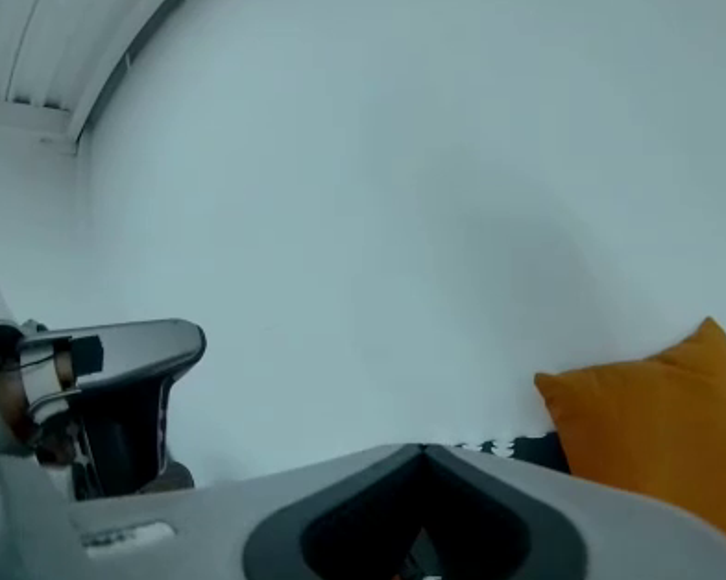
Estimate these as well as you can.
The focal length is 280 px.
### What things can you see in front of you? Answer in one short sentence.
I can see an orange cushion, a plain pale wall, a grey and black mechanical part on the left, and my gripper.

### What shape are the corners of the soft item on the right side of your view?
Pointed

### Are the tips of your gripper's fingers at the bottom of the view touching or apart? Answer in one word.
Touching

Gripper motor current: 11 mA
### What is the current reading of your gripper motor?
11 mA

### Camera-to-cushion at x=671, y=423 range? No need to be exact. Answer in a sentence.
From the lens, the cushion at x=671, y=423 is about 21 cm away.

